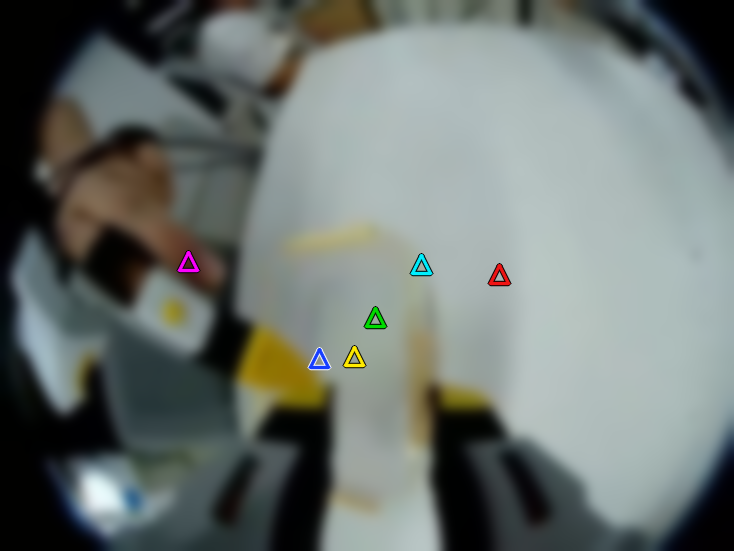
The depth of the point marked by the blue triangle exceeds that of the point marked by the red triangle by 3.4cm.
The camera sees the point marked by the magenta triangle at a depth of 7.2cm.
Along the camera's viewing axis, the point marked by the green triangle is 20.1cm out.
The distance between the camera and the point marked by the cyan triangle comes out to 19.6cm.
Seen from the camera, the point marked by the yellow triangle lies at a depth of 20.0cm.
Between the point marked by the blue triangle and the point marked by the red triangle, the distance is 17.1cm.
